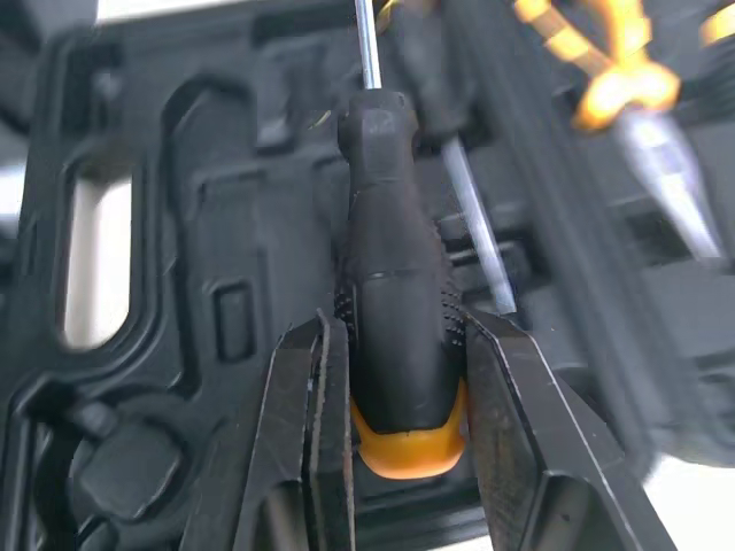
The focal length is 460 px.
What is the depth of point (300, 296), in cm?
15.5
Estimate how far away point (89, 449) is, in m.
0.142
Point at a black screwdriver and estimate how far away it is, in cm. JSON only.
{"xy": [396, 311], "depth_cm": 8.6}
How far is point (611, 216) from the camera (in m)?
0.153
